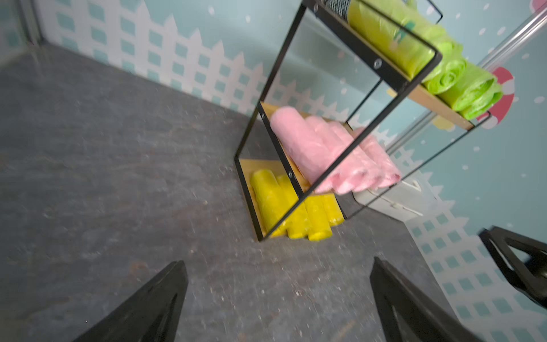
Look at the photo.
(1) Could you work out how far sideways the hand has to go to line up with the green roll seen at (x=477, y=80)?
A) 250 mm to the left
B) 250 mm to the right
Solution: B)
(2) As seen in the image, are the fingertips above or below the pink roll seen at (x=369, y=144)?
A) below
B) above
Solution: A)
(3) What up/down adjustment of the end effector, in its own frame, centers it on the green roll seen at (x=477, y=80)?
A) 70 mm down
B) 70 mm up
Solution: B)
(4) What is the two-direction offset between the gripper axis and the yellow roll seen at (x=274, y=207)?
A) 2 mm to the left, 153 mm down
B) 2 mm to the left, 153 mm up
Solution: A)
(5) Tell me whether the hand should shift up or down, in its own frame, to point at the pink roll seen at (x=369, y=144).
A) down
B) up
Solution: A)
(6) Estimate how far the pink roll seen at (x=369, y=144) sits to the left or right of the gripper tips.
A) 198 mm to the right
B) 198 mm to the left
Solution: A)
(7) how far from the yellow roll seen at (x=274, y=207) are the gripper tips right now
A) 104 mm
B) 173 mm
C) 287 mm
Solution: C)
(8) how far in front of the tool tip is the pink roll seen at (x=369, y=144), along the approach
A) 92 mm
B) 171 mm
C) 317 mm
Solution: C)
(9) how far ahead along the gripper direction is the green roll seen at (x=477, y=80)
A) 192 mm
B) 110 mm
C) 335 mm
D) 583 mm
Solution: A)
